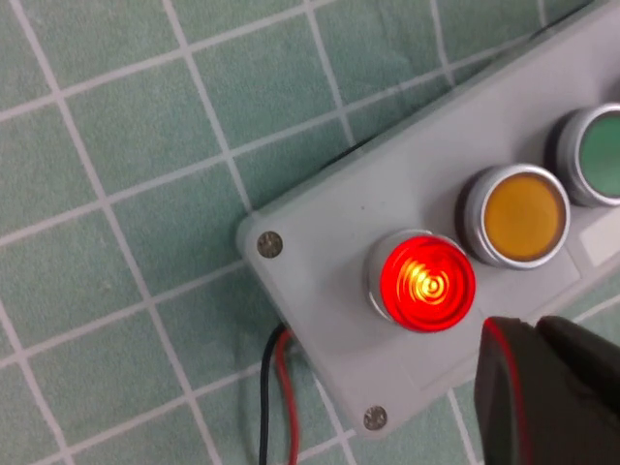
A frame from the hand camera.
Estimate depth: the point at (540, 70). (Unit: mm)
171mm

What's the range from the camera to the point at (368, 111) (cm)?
22.7cm

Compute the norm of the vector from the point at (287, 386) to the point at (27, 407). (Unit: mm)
93mm

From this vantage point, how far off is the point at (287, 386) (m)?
0.224m

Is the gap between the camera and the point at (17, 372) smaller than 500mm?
yes

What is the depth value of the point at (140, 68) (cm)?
21.1cm

